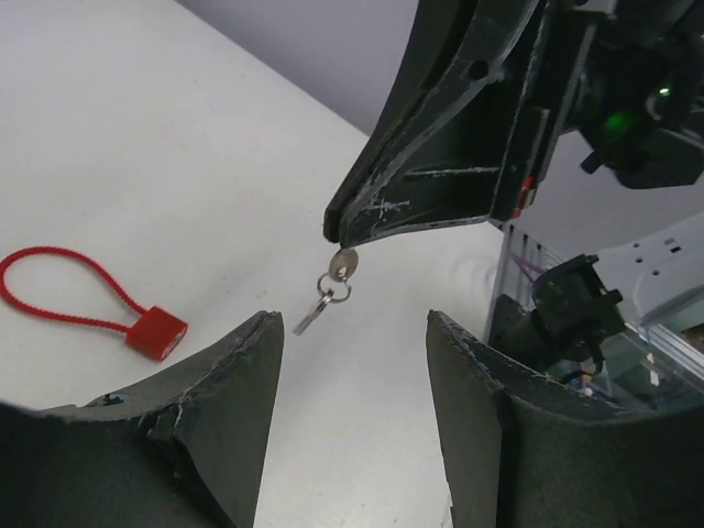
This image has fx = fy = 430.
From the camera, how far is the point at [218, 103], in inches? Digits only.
22.6
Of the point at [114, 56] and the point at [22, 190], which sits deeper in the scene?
point at [114, 56]
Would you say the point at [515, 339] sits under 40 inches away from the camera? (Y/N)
Y
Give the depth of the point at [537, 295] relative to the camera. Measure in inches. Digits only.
18.0
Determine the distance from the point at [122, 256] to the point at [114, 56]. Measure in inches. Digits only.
12.8
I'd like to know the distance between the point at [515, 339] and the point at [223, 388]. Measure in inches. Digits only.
17.9
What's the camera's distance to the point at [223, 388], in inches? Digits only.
3.4
